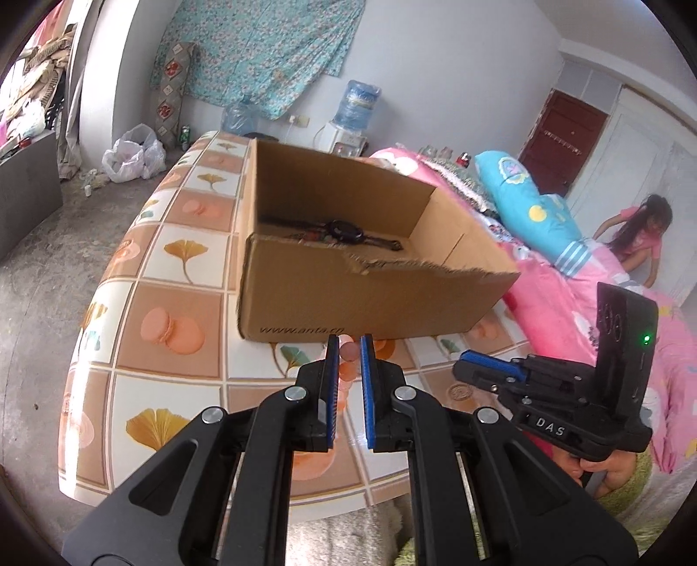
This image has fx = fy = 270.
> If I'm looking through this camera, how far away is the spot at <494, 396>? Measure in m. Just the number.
0.269
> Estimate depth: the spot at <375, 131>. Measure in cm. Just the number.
197.9
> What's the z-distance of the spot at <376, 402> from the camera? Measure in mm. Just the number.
76
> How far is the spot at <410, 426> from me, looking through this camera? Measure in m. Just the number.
0.069
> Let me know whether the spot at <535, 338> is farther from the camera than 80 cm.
nope
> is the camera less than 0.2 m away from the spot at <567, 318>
nope
